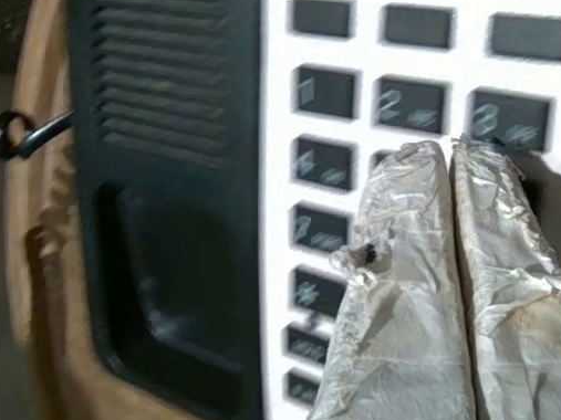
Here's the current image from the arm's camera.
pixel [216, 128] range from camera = 16.6 centimeters
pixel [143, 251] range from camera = 20.2 centimeters
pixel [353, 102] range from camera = 14.1 centimeters
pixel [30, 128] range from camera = 25.4 centimeters
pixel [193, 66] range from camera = 16.7 centimeters
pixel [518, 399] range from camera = 7.7 centimeters
